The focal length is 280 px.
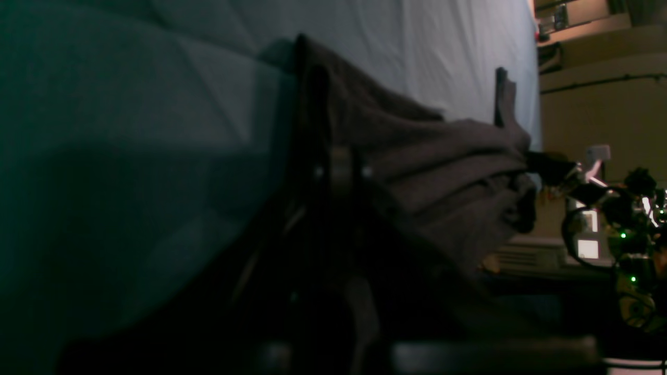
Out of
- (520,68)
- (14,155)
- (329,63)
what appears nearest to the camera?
(14,155)

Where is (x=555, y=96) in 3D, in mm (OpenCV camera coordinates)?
(1385, -606, 1798)

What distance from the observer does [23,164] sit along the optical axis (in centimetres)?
7.1

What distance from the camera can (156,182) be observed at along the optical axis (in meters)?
0.09

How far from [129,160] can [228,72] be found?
51 mm

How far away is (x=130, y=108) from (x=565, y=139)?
2.25 m

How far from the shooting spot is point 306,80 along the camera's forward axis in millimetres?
141

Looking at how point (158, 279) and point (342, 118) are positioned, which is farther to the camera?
point (342, 118)

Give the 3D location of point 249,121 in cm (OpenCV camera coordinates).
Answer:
(-3.8, -3.0, 12.1)

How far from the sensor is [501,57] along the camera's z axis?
54.3 centimetres

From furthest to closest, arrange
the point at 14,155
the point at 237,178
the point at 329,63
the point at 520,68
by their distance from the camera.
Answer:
the point at 520,68
the point at 329,63
the point at 237,178
the point at 14,155

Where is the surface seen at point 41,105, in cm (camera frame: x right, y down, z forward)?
(-7.9, -2.3, 7.4)

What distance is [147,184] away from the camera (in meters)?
0.09

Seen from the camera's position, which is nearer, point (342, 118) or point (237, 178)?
point (237, 178)

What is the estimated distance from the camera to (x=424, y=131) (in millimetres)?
223

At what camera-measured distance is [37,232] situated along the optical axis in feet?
0.24

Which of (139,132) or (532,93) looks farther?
(532,93)

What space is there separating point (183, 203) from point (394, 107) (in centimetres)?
14.8

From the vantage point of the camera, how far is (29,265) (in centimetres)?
7.1

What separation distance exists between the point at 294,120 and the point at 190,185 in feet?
0.19

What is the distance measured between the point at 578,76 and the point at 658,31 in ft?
3.81

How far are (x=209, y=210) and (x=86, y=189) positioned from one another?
0.120 feet

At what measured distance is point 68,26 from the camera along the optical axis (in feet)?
0.26
